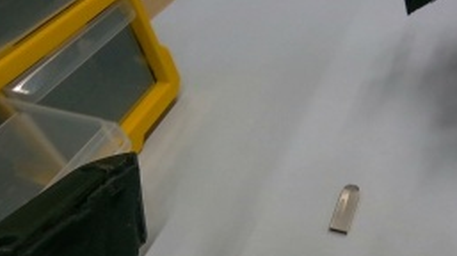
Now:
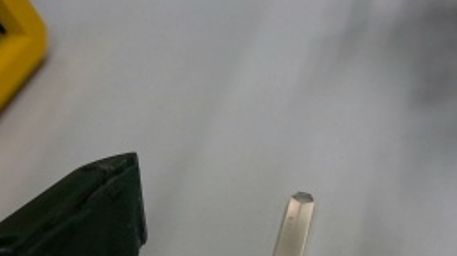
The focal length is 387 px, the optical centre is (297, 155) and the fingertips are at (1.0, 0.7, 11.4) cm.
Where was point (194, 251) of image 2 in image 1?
[275, 221]
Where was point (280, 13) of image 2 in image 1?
[339, 64]
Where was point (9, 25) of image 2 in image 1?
[160, 76]
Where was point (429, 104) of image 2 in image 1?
[446, 126]
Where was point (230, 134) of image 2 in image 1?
[301, 146]
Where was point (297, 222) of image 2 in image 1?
[348, 203]
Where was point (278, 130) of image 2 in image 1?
[335, 144]
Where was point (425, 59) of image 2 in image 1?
[446, 95]
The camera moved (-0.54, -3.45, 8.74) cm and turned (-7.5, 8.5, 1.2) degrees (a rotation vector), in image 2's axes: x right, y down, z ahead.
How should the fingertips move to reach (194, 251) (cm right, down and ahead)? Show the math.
In image 1: (275, 221)
Lens distortion: small
With the camera's turn undone = (275, 221) rotated by (7.5, -8.5, -1.2) degrees = (218, 171)
Parallax in y = 171 - 251 = -80 px
Pixels from centre = 171 - 155 = 16 px
Depth = (focal length * move down - pixels from centre * move ahead) / parallax = (387 * (-3.45) - 16 * 8.74) / (-80) = (-1335.15 - 139.84) / (-80) = -1474.99 / (-80) = 18.4 cm
Right of the camera = (x - centre x) * depth / focal length = (194 - 297) * 18.4 / 387 = -4.9 cm
Down from the camera = (y - centre y) * depth / focal length = (251 - 155) * 18.4 / 387 = 4.6 cm
From the fingertips = (right, down, depth) - fingertips = (-4.9, 4.6, 18.4) - (1.0, 0.7, 11.4) = (-5.9, 3.9, 7.0) cm
Is that point where the fingertips would close? no
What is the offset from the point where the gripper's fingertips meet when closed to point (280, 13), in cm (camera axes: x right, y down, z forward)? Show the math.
In image 1: (339, 64)
Lens distortion: small
With the camera's turn undone = (339, 64) rotated by (7.5, -8.5, -1.2) degrees = (279, 9)
Parallax in y = 9 - 13 = -4 px, too small to triangulate
Depth ≈ 27.5 cm
Right of the camera = (x - centre x) * depth / focal length = (280 - 297) * 27.5 / 387 = -1.2 cm
Down from the camera = (y - centre y) * depth / focal length = (13 - 155) * 27.5 / 387 = -10.1 cm
From the fingertips = (right, down, depth) - fingertips = (-1.2, -10.1, 27.5) - (1.0, 0.7, 11.4) = (-2.2, -10.8, 16.1) cm
Is that point where the fingertips would close? no
